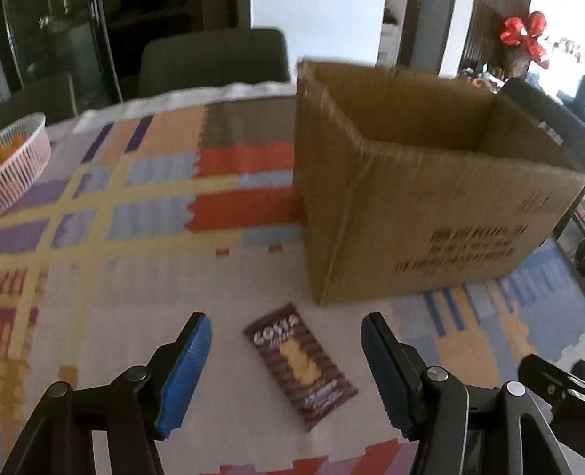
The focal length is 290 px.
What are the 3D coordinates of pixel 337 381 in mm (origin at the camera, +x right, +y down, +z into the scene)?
(33, 104, 189)

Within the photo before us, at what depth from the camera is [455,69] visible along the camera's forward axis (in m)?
1.924

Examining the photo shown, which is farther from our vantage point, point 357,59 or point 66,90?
point 357,59

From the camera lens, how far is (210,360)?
203 mm

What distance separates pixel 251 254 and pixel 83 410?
219mm

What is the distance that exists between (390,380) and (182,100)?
58.9cm

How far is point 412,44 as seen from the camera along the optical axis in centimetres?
270.6

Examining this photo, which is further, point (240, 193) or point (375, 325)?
point (240, 193)

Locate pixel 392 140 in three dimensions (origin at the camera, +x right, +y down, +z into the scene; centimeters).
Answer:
(10.4, -10.2, 27.8)

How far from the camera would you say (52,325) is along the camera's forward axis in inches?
7.94

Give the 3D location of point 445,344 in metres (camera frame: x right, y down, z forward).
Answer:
(0.134, 0.093, 0.214)

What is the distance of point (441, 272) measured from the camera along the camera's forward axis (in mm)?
217

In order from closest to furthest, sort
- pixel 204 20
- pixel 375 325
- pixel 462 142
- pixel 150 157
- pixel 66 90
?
pixel 375 325 < pixel 462 142 < pixel 150 157 < pixel 66 90 < pixel 204 20

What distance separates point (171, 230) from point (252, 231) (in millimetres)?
87

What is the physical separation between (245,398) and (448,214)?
18.6cm

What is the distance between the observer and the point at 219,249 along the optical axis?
0.271 metres

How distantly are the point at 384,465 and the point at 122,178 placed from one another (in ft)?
1.416

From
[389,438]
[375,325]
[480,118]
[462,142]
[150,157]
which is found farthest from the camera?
[150,157]

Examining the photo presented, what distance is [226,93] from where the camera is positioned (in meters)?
0.519

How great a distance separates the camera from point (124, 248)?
10.50 inches

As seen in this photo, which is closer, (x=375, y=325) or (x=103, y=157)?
(x=375, y=325)

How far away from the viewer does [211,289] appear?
243 millimetres

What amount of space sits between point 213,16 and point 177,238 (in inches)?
54.35
